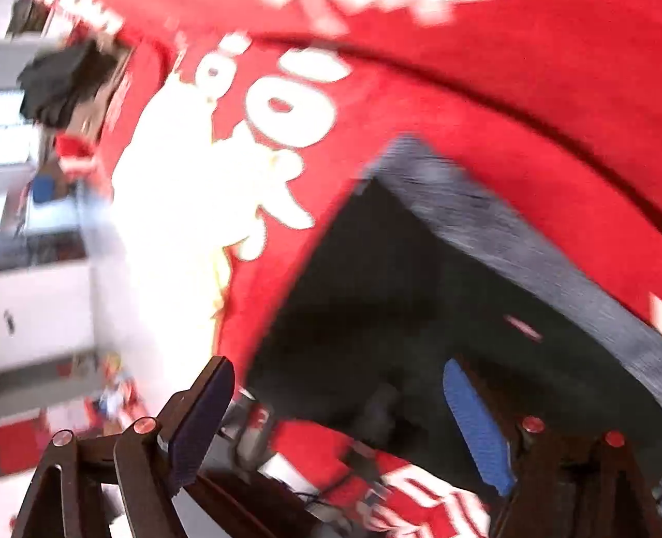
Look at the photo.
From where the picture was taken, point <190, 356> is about 41.7 cm away.
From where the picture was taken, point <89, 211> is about 262.8 cm away.
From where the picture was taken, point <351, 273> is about 19.2 cm away.
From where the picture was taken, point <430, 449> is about 21.4 cm away.
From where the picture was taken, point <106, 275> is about 240.9 cm away.
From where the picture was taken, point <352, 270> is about 19.2 cm away.
